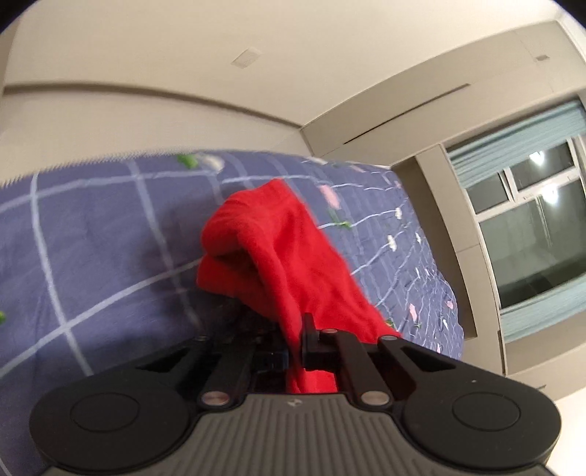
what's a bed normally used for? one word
Sleeping
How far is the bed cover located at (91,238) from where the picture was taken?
92mm
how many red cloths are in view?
There is one red cloth in view.
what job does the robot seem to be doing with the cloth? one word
Folding
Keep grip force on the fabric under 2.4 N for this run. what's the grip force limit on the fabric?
2.4 N
